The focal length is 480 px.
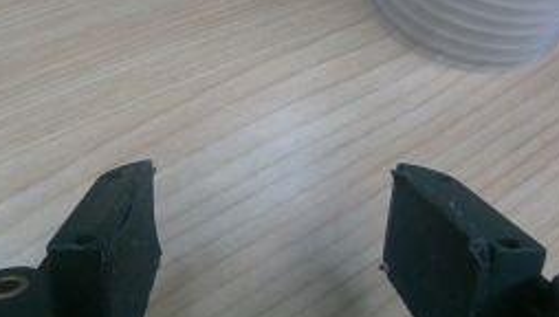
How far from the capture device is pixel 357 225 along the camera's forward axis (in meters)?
0.126

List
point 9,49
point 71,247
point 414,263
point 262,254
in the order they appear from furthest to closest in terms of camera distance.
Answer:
point 9,49 > point 262,254 > point 414,263 > point 71,247

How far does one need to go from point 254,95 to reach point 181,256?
55mm

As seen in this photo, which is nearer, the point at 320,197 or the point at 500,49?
the point at 320,197

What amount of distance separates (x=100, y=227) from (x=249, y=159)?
6.6 centimetres

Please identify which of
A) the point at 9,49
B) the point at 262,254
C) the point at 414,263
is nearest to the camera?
the point at 414,263

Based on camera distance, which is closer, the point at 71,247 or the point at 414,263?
the point at 71,247

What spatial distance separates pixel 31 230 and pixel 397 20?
5.05 inches

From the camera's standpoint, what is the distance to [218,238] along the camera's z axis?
0.384 feet

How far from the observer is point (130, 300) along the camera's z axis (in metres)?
0.076

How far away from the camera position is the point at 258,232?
0.120m

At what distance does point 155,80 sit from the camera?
0.142 m

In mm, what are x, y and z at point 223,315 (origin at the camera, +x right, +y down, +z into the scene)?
(-13, 36, 107)

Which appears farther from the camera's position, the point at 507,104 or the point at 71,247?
the point at 507,104

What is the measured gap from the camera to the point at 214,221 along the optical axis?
11.9 centimetres

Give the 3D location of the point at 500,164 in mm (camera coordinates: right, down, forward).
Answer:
(63, 2, 144)

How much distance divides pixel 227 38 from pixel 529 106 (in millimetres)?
98

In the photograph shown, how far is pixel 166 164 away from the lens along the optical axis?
0.415ft

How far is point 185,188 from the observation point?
0.405 ft

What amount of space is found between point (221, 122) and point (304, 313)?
0.191 feet

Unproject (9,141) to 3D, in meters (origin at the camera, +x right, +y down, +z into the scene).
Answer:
(-0.073, -0.005, 0.122)

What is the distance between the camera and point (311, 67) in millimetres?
155

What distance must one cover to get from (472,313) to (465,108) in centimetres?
9.3
